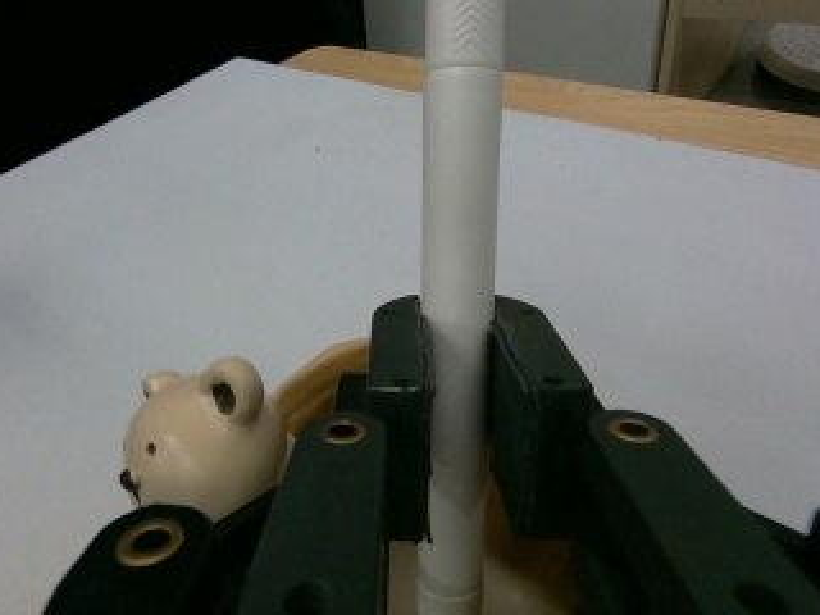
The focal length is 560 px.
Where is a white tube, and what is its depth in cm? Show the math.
Location: (462, 96)
Endpoints: (424, 306), (491, 308)
Size in pixels = √((491 − 424)² + (308 − 306)²) = 67 px
Physical size ≈ 1.1 cm
Distance = focal length × physical size ÷ size in pixels = 560 × 1.1 ÷ 67 = 9.2 cm
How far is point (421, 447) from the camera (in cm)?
7.6
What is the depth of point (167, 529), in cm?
5.9
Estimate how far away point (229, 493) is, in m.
0.081
